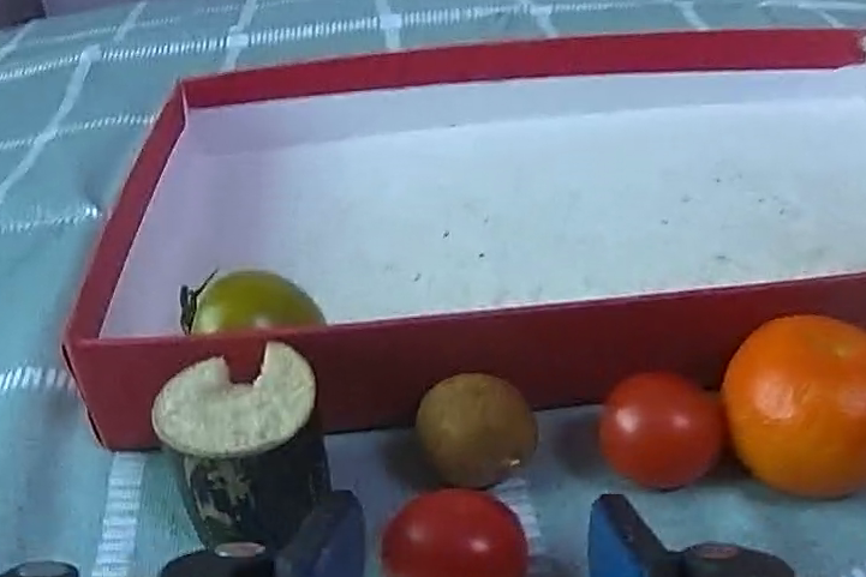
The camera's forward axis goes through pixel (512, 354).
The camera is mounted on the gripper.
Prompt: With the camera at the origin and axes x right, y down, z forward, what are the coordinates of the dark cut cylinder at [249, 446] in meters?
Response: [-0.045, 0.029, 0.168]

